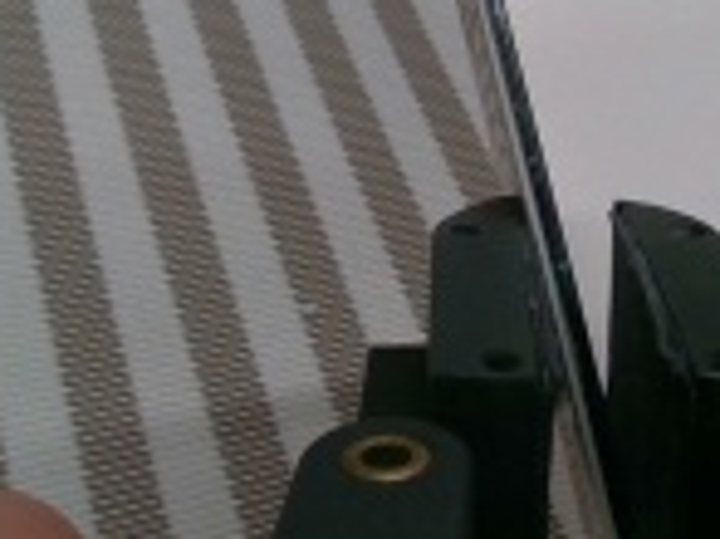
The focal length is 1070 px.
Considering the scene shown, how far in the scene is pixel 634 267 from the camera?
8.9 centimetres

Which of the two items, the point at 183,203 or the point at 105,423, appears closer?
the point at 105,423

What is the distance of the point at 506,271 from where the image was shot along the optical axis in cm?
8.8

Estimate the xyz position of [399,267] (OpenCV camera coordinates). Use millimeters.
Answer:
(9, -1, 224)

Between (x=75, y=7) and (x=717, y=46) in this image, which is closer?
(x=717, y=46)

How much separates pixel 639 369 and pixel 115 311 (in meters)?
0.136

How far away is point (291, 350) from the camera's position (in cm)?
20.7

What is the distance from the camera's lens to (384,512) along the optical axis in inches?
2.53

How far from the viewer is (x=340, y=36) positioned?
25.9cm

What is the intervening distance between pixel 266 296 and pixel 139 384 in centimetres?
3.1

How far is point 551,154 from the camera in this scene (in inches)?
5.62

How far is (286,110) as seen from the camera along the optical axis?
24.1 centimetres

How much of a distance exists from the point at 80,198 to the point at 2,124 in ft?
0.077

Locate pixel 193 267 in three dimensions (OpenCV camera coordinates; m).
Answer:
(-0.032, -0.001, 0.213)

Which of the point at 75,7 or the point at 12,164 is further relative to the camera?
the point at 75,7

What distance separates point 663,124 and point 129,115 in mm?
122

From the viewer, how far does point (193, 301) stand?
20.9 cm

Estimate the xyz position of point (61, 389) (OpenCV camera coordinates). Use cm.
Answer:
(-5.1, 2.1, 19.3)

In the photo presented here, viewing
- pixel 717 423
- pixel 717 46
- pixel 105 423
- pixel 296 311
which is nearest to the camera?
pixel 717 423

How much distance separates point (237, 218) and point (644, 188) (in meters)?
0.100

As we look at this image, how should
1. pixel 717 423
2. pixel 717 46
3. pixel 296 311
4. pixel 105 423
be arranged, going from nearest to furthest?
pixel 717 423, pixel 717 46, pixel 105 423, pixel 296 311

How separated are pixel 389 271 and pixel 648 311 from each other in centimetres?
14.1

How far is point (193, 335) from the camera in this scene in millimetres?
205
